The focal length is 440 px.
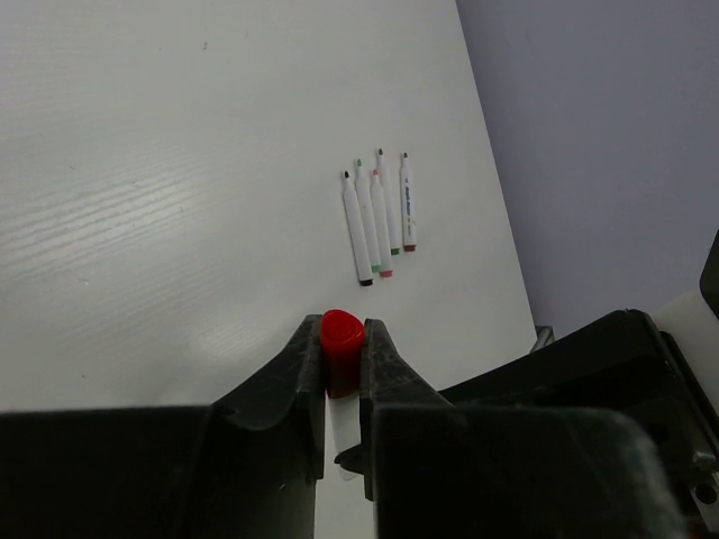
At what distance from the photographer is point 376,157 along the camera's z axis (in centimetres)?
46.0

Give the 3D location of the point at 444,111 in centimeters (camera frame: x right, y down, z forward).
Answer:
(10.7, -21.6, 57.5)

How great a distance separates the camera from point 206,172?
31.2cm

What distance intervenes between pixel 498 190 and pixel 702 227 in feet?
0.93

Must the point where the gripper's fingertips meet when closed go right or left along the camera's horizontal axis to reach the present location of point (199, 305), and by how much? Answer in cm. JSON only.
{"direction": "left", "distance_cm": 10.6}

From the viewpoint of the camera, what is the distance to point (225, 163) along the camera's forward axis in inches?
12.76

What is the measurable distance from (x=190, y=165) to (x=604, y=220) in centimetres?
61.6

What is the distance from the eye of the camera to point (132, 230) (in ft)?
0.89

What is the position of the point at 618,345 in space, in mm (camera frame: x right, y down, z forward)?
(94, 26, 160)

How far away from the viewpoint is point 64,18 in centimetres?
25.1

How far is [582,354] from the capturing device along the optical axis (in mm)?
166

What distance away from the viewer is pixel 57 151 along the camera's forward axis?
244 millimetres

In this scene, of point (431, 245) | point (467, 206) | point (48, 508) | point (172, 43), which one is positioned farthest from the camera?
point (467, 206)

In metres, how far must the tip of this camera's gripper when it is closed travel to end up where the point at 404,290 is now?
0.34

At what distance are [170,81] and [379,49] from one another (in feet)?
0.86

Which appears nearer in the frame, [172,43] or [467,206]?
[172,43]

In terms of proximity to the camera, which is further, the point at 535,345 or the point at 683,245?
the point at 535,345

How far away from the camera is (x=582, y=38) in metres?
0.59

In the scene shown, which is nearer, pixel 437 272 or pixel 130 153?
pixel 130 153

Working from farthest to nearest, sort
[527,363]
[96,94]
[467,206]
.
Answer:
[467,206] → [96,94] → [527,363]

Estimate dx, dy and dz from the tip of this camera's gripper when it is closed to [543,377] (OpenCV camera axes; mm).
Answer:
(76, 23, 20)

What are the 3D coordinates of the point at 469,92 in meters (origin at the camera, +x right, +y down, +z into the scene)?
(0.154, -0.266, 0.635)

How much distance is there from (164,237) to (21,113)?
0.318 ft

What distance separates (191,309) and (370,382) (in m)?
0.24

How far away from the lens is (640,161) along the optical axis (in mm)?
614

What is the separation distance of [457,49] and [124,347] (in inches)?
22.89

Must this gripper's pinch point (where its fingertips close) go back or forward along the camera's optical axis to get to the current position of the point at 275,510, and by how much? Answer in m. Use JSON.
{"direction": "back", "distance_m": 0.081}
